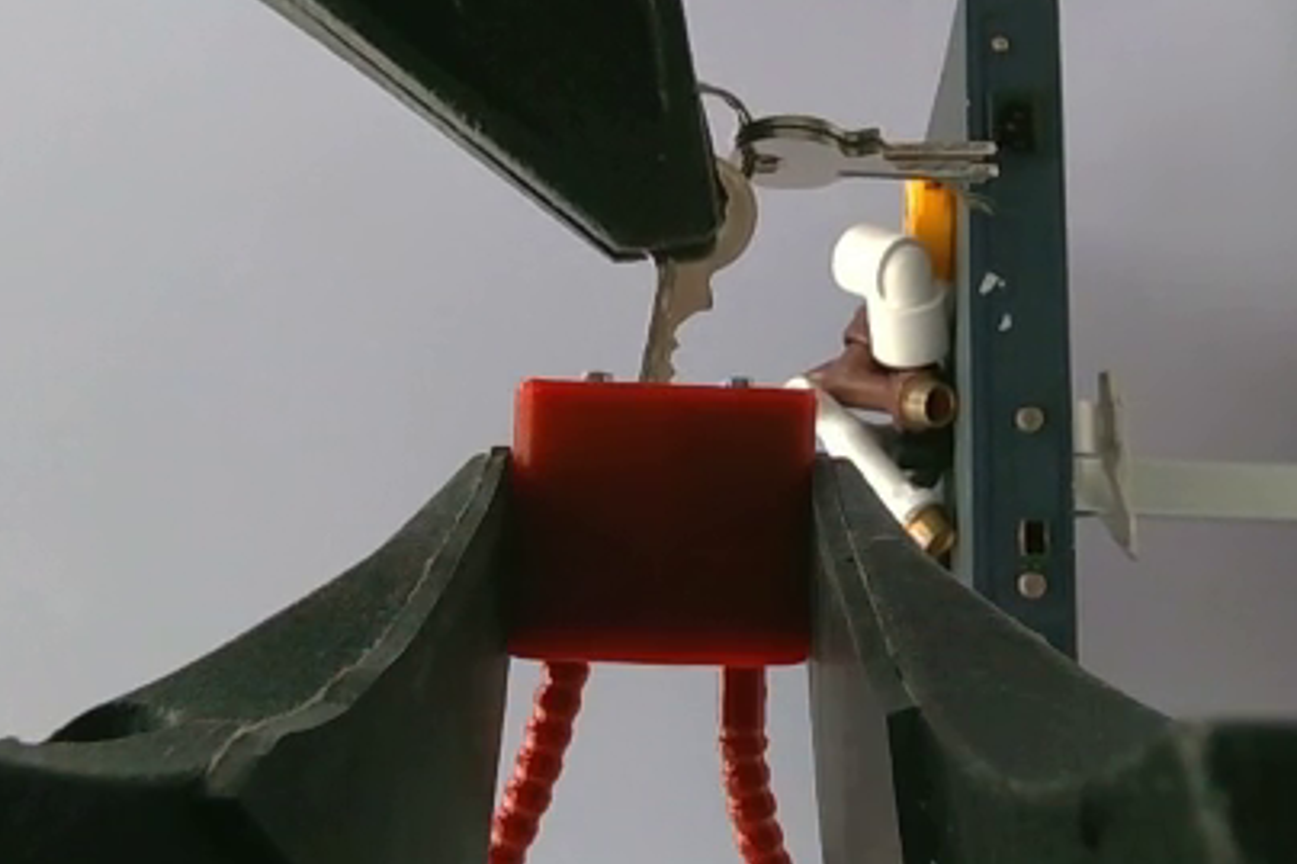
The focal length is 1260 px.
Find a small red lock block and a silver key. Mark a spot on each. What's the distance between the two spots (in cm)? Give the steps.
Small red lock block: at (659, 493), depth ≈ 13.5 cm
Silver key: at (682, 277), depth ≈ 15.9 cm
Gap in the image plane ≈ 2.4 cm
Depth gap = 15.9 − 13.5 = 2.4 cm
Straight-line distance = √(gap in the image plane² + depth gap²) = √(2.4² + 2.4²) = 3.4 cm
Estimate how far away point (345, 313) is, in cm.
82.8
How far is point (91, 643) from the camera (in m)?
0.77
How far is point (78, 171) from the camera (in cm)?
85.0
